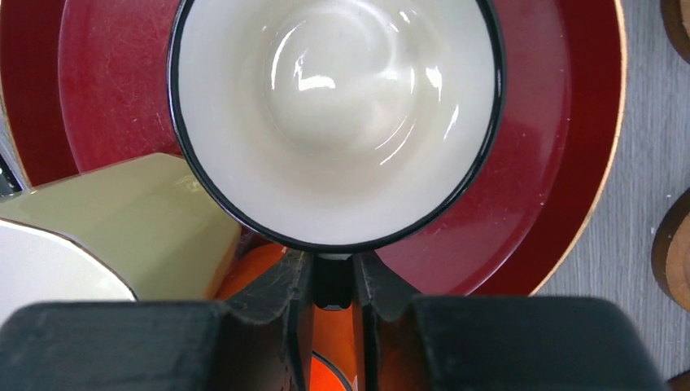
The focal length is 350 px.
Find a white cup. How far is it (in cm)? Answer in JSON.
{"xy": [336, 94], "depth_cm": 12.9}
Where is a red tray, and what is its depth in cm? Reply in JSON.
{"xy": [85, 46], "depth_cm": 18.4}
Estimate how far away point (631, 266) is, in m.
0.214
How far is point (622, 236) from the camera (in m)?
0.207
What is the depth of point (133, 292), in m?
0.100
